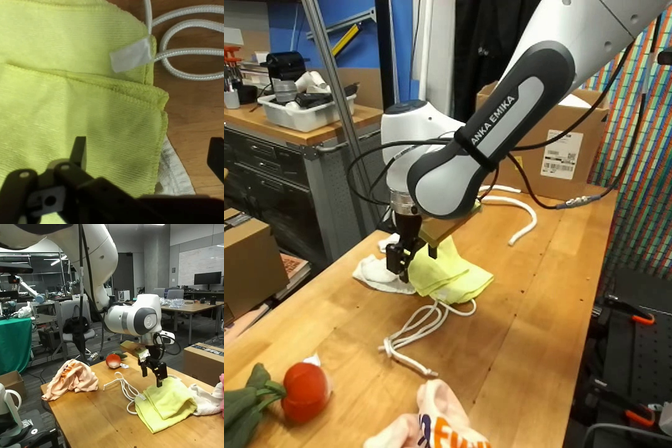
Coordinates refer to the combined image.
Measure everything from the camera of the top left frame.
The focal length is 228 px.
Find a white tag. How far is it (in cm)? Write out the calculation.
Pixel: (132, 55)
Edge pixels: (111, 64), (150, 49)
Size in pixels = sqrt((150 - 111)**2 + (64 - 49)**2) = 42 px
True size ~ 3.3 cm
Depth = focal length * true size / size in pixels = 228 * 3.3 / 42 = 17.9 cm
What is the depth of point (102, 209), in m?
0.081
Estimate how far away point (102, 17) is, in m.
0.178
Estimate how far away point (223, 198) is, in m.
0.255
